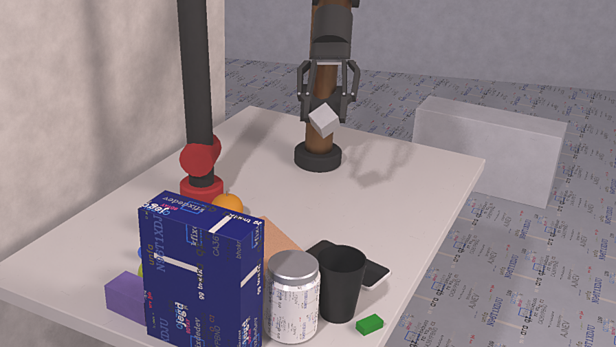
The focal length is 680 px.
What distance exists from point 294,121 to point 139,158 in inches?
15.94

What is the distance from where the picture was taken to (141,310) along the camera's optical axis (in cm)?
100.8

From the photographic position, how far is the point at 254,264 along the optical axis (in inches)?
35.45

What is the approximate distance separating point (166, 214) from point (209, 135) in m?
0.42

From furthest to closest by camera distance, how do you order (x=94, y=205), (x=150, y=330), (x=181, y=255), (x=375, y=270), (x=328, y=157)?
(x=328, y=157) > (x=94, y=205) > (x=375, y=270) > (x=150, y=330) > (x=181, y=255)

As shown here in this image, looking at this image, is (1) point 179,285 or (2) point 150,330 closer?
(1) point 179,285

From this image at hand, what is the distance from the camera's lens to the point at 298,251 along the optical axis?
3.291 feet

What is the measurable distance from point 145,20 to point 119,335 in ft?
2.45

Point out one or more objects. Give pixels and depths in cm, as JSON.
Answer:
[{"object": "block", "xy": [369, 324], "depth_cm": 102.7}, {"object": "cup", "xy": [339, 285], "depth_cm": 100.2}, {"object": "box", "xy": [201, 272], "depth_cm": 90.0}, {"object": "jar", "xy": [291, 296], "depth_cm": 95.4}]

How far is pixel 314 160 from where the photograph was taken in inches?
58.26

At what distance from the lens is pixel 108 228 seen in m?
1.25

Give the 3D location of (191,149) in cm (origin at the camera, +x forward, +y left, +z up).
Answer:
(128.9, 22.1, 4.6)

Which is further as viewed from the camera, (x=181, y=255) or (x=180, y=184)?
(x=180, y=184)

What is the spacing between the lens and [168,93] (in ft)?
5.32

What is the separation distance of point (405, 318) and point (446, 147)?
0.95 metres

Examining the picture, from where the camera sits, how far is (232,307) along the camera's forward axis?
90.0cm

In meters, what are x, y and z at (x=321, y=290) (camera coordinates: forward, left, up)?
(1.027, -0.020, -0.176)

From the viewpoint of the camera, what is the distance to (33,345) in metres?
1.40
